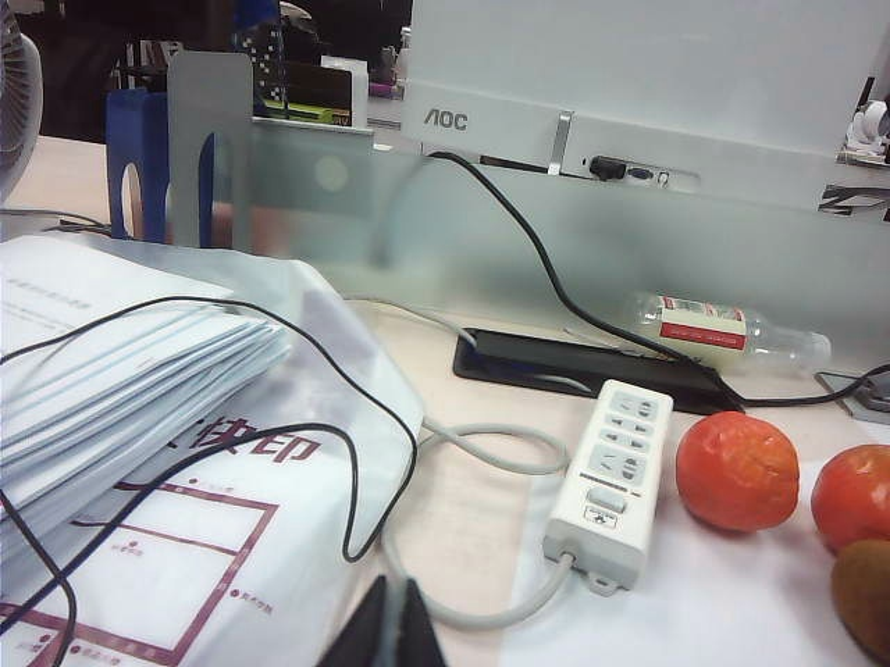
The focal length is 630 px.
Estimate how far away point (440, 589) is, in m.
0.338
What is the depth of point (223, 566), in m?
0.292
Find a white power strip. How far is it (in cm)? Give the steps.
Pixel: (609, 487)
Edge pixels: (566, 474), (657, 499)
Size in the image = sqrt((657 - 566)^2 + (499 - 474)^2) = 94 px
Actual size ≈ 5.5 cm
Depth = focal length * actual size / size in the image = 630 * 5.5 / 94 = 36.9 cm
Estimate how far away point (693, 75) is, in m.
0.722
